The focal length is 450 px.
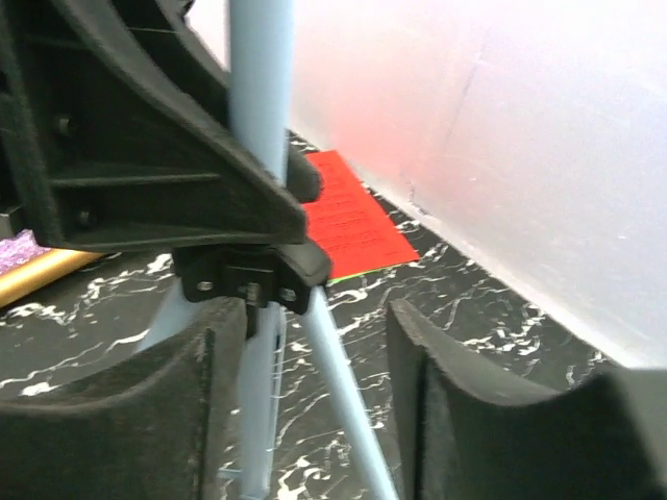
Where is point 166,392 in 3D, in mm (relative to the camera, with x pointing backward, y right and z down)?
(-80, -30, 25)

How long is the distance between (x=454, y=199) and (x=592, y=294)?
0.712 feet

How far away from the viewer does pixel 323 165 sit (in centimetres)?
77.6

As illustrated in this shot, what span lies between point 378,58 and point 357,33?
0.055 m

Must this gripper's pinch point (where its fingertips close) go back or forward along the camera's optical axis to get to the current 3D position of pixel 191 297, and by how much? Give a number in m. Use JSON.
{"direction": "forward", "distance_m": 0.021}

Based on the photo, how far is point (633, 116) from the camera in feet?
1.484

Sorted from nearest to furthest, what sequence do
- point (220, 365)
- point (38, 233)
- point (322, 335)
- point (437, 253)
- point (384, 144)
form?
point (220, 365) → point (38, 233) → point (322, 335) → point (437, 253) → point (384, 144)

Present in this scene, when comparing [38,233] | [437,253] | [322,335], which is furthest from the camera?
[437,253]

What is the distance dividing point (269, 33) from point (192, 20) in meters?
0.693

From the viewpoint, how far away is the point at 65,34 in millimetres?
119

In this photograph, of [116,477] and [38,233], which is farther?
[38,233]

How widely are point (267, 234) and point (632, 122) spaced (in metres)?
0.461

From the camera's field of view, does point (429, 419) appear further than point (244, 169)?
No

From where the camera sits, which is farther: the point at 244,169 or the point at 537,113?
the point at 537,113

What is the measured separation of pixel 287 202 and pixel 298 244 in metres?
0.017

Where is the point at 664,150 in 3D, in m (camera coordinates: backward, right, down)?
(-0.442, 0.328, -0.099)

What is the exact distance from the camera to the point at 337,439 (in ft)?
1.360

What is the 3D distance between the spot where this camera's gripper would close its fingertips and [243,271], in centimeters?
3.2

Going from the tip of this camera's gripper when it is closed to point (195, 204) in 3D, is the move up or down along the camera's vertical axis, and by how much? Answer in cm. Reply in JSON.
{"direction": "up", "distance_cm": 3.4}

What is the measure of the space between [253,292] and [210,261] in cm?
1.9

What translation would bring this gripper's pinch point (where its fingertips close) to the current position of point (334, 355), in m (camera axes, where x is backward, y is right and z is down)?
(-0.036, 0.007, 0.024)

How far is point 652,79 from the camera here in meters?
0.431

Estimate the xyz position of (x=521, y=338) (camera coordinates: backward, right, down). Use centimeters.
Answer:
(-53.4, 22.4, 10.5)

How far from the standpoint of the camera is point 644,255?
483 millimetres

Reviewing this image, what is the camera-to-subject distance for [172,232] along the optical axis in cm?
15.1

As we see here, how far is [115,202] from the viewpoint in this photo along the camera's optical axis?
0.484ft

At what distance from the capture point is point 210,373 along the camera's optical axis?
10.6 cm
